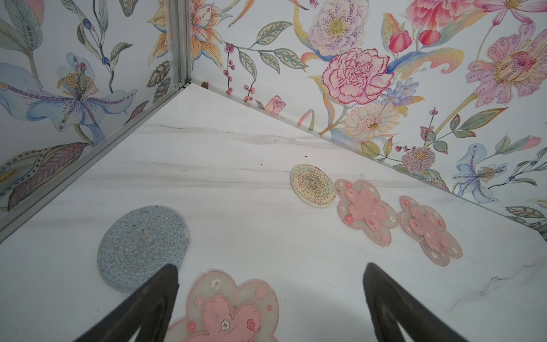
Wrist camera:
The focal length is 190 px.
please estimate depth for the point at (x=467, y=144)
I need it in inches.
~20.5 inches.

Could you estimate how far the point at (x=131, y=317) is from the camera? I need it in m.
~0.064 metres.

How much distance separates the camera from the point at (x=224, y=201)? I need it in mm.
~339 millimetres.

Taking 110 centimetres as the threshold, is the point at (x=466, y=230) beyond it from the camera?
No.

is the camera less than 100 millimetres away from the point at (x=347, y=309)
No.

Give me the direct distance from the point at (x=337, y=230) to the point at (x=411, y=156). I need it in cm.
~38.4 centimetres.

